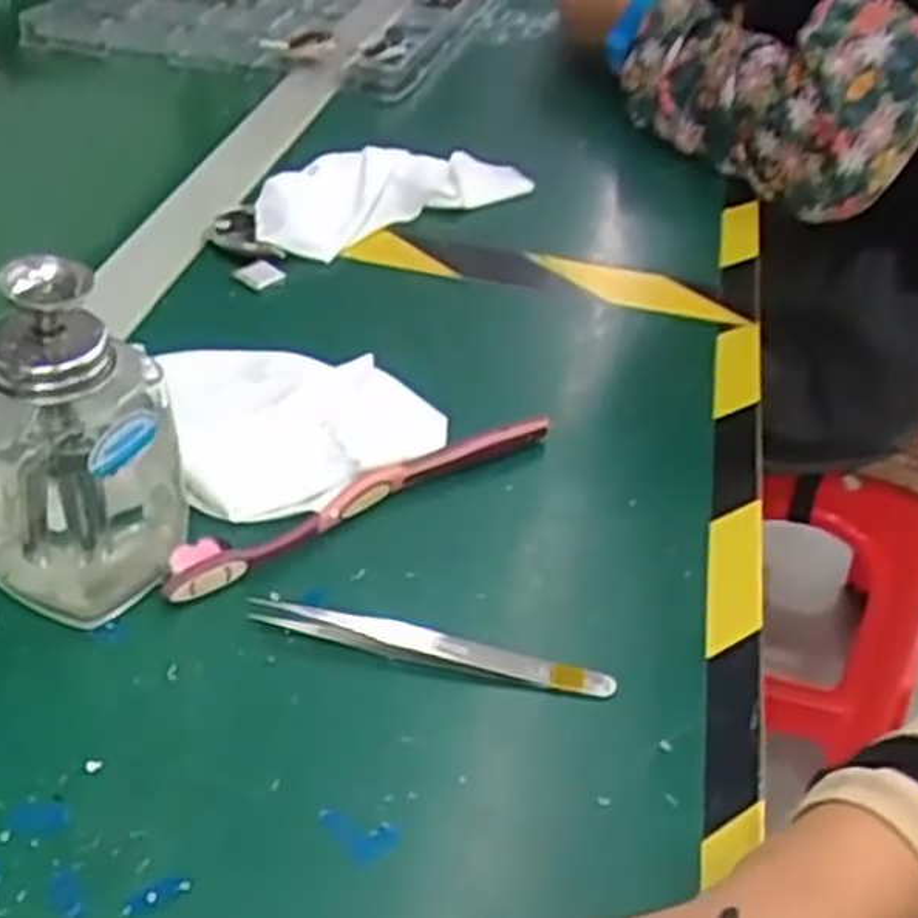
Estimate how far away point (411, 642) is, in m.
0.378
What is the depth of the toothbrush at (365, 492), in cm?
44.0
